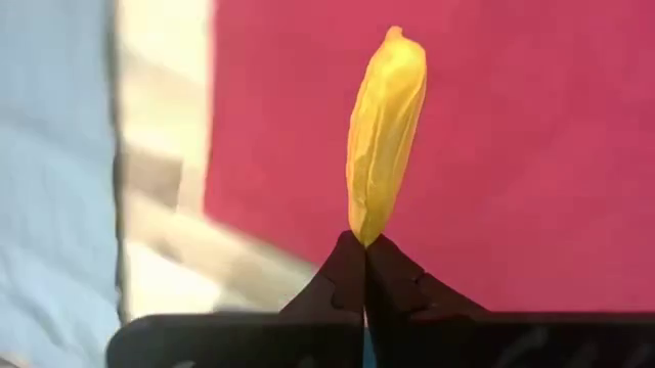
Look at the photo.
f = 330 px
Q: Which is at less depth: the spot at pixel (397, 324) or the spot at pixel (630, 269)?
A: The spot at pixel (397, 324) is in front.
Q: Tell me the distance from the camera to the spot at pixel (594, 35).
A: I'd estimate 97 millimeters.
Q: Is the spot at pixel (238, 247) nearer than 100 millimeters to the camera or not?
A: no
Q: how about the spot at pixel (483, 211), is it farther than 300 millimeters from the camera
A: no
